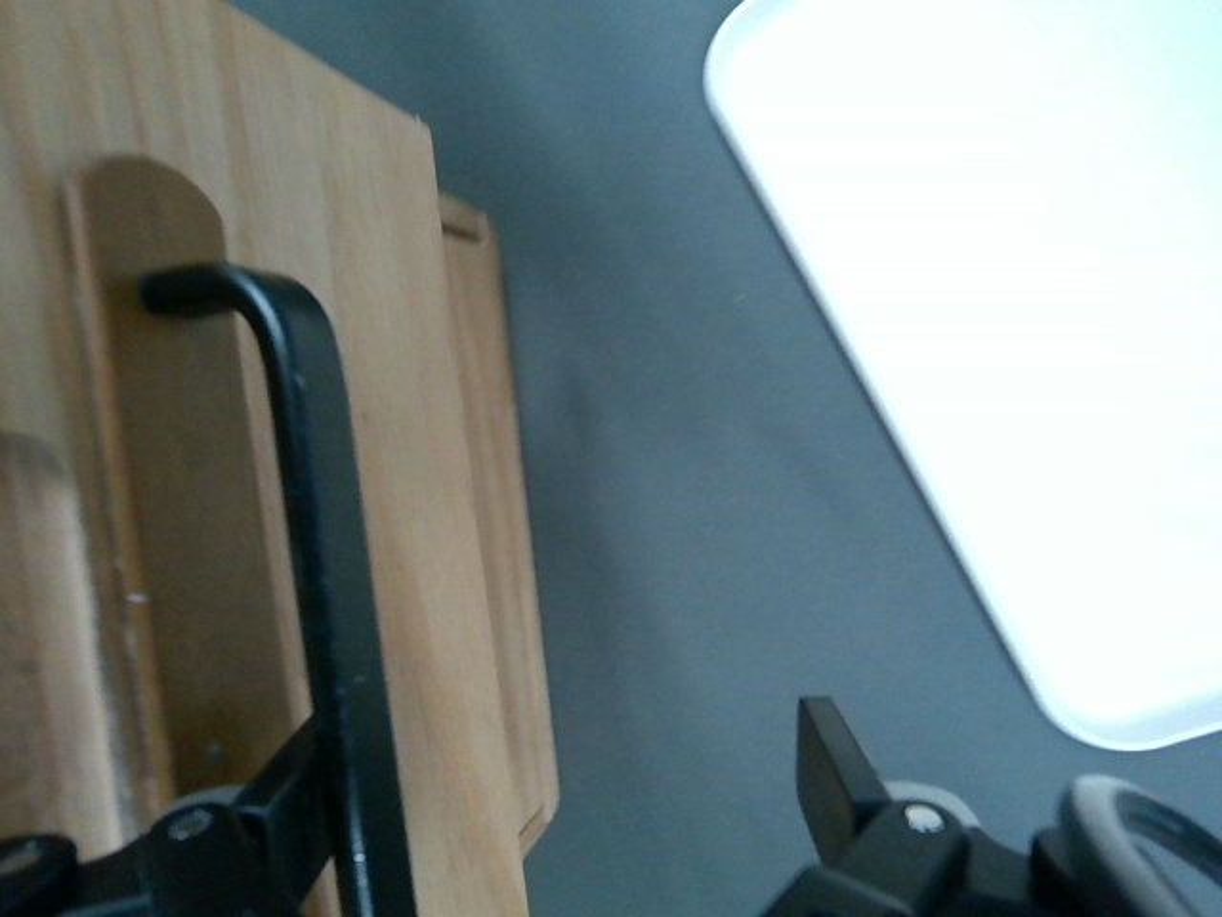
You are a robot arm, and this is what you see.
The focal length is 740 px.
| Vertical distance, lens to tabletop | 36.7 cm |
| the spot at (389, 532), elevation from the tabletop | 20.9 cm |
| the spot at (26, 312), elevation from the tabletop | 28.2 cm |
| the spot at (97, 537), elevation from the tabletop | 27.9 cm |
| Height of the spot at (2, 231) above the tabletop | 28.3 cm |
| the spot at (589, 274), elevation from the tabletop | 0.0 cm |
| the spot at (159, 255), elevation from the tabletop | 25.9 cm |
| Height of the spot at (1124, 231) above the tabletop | 0.0 cm |
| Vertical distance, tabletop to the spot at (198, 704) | 26.9 cm |
